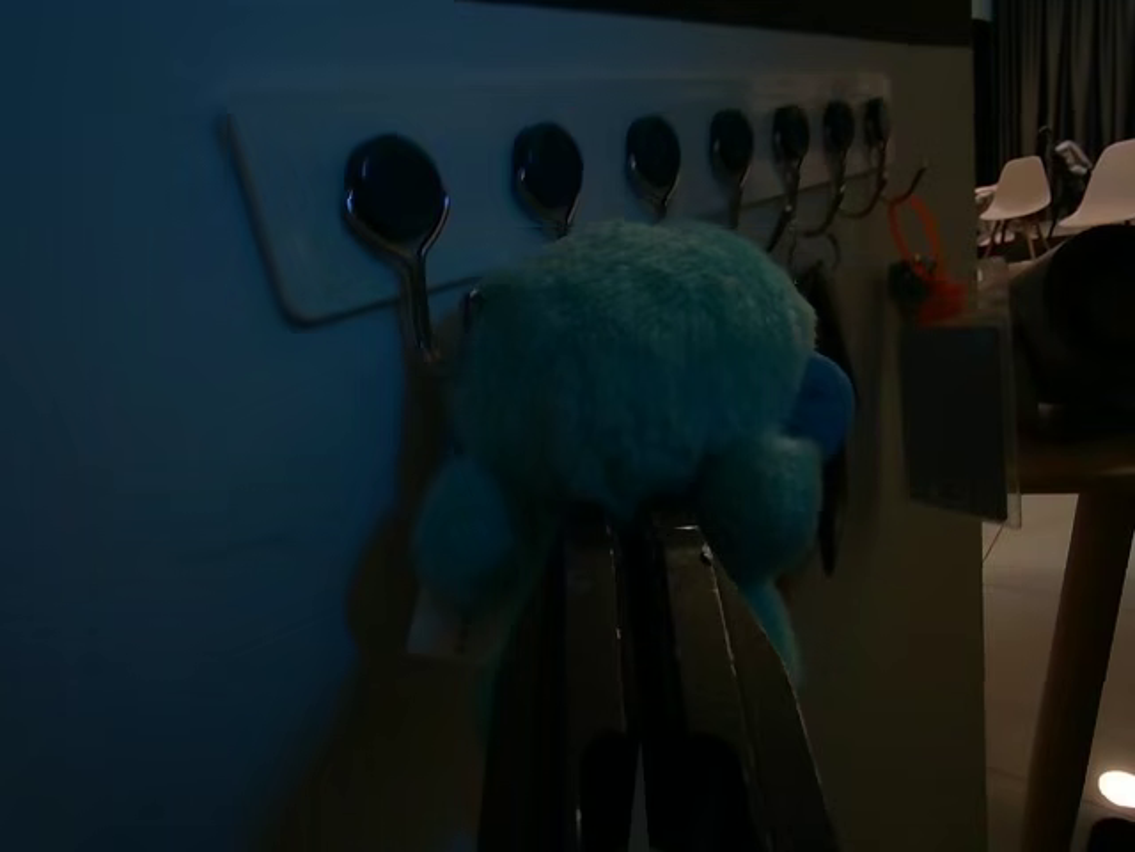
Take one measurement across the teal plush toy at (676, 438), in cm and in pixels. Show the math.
Real size: about 6.2 cm
Endpoints: (450, 391), (820, 468)
Size in the image = sqrt((820 - 450)^2 + (468 - 391)^2) = 378 px
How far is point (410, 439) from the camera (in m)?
0.15
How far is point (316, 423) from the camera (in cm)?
13.9
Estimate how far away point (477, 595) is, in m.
0.12
